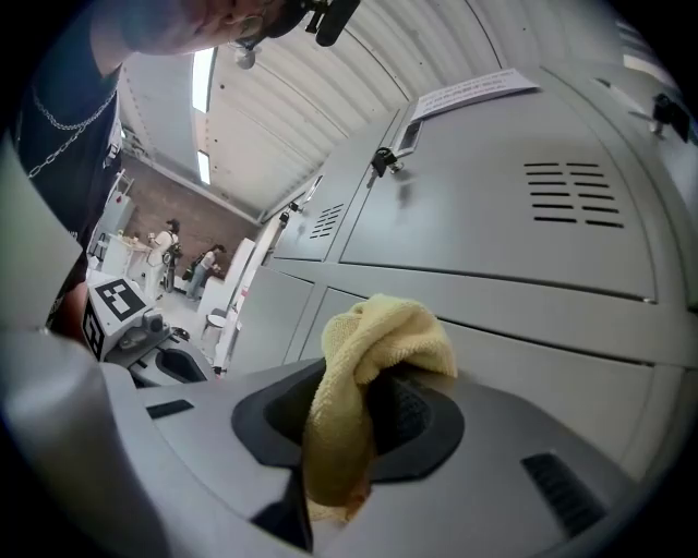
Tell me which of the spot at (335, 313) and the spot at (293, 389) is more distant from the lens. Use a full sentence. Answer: Of the spot at (335, 313) and the spot at (293, 389), the one sitting further away is the spot at (335, 313).
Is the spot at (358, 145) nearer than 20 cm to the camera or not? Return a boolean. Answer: false
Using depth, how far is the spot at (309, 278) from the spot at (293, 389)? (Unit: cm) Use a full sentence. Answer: A string stretched from the spot at (309, 278) to the spot at (293, 389) would measure 17.4 cm.
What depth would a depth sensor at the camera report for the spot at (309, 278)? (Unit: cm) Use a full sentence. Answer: The photo places the spot at (309, 278) at a depth of 22.8 cm.
